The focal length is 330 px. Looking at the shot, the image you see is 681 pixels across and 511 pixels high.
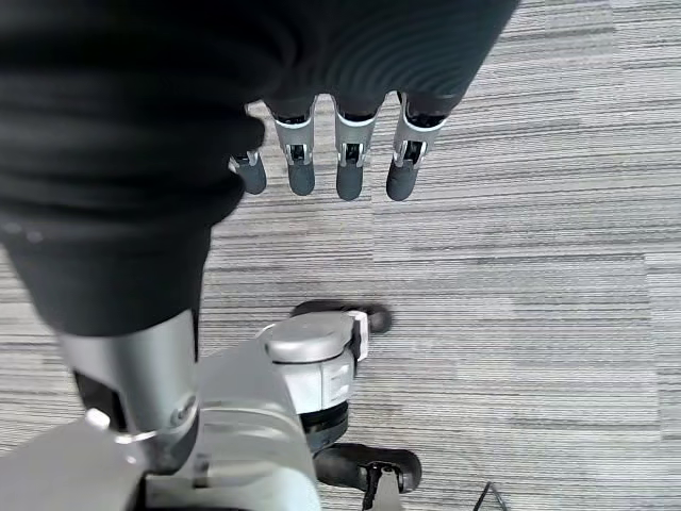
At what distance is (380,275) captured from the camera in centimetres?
61.9

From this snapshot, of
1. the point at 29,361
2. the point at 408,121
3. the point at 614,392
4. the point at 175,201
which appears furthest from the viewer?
the point at 29,361

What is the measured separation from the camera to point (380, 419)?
0.612 m

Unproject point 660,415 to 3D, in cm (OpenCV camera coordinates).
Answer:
(56.5, 24.6, 55.4)

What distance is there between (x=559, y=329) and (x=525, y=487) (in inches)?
11.00

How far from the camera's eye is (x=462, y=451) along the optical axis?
0.595m

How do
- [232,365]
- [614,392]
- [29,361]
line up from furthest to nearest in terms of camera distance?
[29,361]
[614,392]
[232,365]

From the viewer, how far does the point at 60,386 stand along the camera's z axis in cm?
68.8

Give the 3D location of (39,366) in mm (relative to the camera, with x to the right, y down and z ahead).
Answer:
(-593, 204, 701)

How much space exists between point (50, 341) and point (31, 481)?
774 millimetres

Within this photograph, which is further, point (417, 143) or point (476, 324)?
point (476, 324)

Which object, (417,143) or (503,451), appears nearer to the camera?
(417,143)

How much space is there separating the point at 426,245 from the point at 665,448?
52.4 centimetres

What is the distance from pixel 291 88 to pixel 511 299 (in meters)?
0.623

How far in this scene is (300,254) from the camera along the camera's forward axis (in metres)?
0.641

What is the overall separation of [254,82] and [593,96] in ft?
2.616

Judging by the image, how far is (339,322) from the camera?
1.292 feet

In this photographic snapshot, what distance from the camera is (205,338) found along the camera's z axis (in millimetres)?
644

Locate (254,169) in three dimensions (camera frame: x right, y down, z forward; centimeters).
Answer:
(-3.3, -4.7, 15.9)

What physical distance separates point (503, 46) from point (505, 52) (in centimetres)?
1.4

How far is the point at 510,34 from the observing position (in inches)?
25.34

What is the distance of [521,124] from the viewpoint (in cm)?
62.1

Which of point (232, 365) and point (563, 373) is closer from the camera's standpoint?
point (232, 365)
